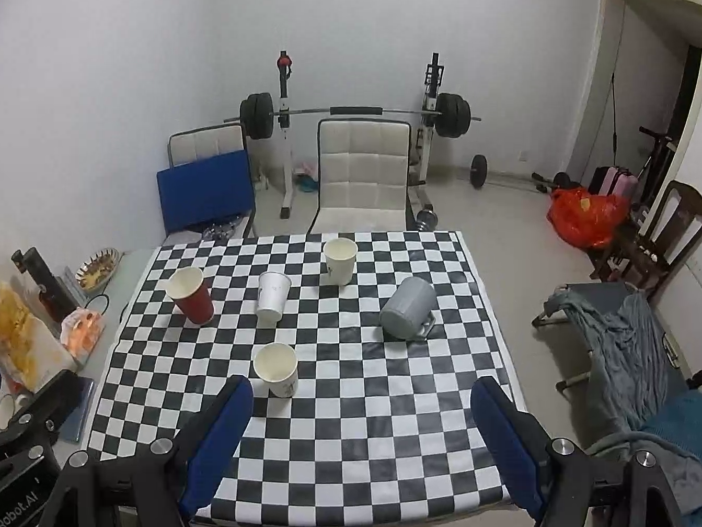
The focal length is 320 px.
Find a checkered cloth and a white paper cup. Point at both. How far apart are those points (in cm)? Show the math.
Checkered cloth: pixel (376, 439), depth ≈ 51.2 cm
White paper cup: pixel (274, 286), depth ≈ 65.9 cm
Offset in the image plane ≈ 33.7 cm
Depth offset = 65.9 - 51.2 = 14.7 cm
Straight-line distance = sqrt(offset in the image plane^2 + depth offset^2) = sqrt(33.7^2 + 14.7^2) = 36.8 cm
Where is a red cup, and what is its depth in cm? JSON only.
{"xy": [187, 290], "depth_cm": 60.3}
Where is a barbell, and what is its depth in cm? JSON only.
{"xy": [257, 113], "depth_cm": 176.5}
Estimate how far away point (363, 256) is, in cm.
81.9
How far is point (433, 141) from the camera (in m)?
2.444
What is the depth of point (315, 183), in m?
2.375
